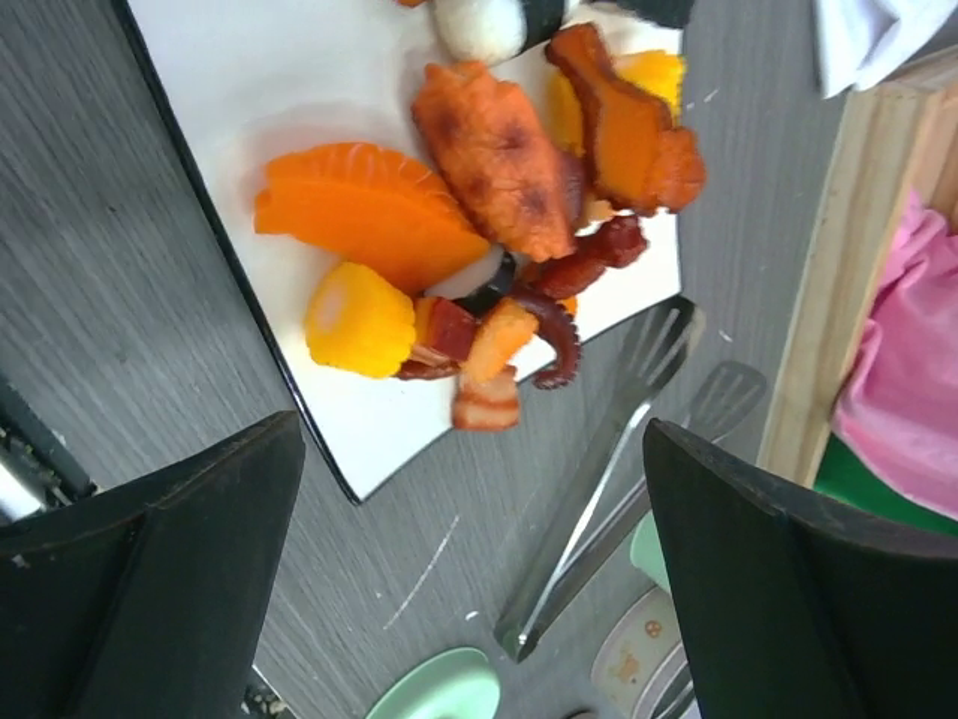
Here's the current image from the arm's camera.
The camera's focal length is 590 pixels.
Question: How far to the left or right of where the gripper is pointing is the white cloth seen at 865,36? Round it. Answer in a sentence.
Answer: The horizontal offset in the image from the tool tip to the white cloth is 9 inches right.

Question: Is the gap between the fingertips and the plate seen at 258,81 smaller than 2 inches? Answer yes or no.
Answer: No

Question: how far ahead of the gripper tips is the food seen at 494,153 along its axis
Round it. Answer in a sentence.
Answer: The axial distance from the jaws to the food seen at 494,153 is 4 inches.

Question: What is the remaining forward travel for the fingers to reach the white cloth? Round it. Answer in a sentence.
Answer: Along where the gripper points, the separation between its tips and the white cloth is 11 inches.

